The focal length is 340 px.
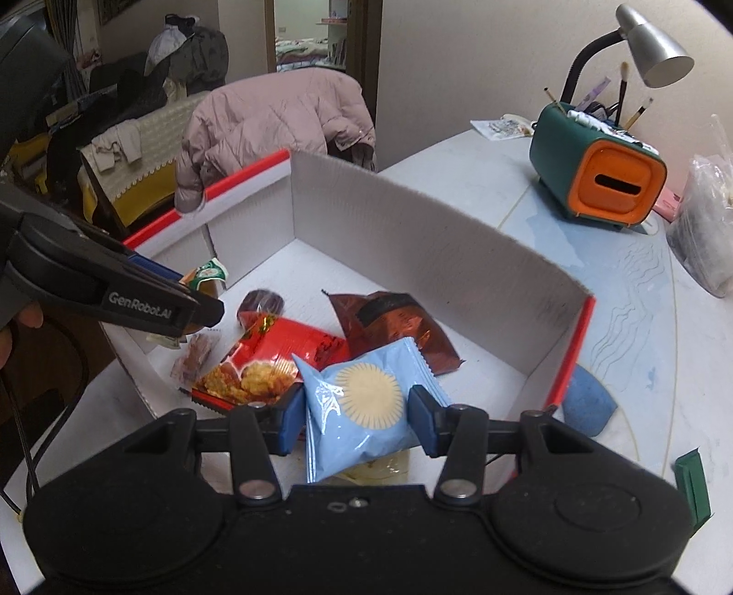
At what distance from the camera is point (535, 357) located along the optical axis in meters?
0.24

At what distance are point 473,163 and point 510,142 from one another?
17.7cm

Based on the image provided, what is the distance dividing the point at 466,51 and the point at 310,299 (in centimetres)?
90.7

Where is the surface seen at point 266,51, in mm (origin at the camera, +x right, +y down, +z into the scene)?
(-532, -1478, 1465)

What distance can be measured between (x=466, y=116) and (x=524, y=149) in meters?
0.41

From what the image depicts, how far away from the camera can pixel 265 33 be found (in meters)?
1.37

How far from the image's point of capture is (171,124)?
1.23m

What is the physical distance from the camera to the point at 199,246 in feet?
0.83

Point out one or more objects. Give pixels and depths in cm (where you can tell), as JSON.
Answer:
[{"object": "brown foil bag", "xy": [394, 325], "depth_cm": 21.5}, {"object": "dark small pack", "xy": [261, 302], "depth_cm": 27.0}, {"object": "yellow sun", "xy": [362, 403], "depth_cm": 13.5}, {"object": "green-and-orange holder", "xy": [600, 179], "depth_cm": 35.7}, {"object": "desk lamp", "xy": [651, 51]}, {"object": "red snack bag", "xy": [275, 357], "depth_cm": 19.4}]

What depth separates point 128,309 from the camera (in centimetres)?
10.5

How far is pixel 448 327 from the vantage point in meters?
0.29

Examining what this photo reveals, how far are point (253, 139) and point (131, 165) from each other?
91.6 centimetres

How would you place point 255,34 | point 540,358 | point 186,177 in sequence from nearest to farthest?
point 540,358
point 186,177
point 255,34

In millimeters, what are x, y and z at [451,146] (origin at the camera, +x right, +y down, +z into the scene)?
(161, -290, 535)

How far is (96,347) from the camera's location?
3.270ft

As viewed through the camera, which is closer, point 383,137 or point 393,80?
point 393,80

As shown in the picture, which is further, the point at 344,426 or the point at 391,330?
the point at 391,330

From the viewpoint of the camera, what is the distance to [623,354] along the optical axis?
27.7cm
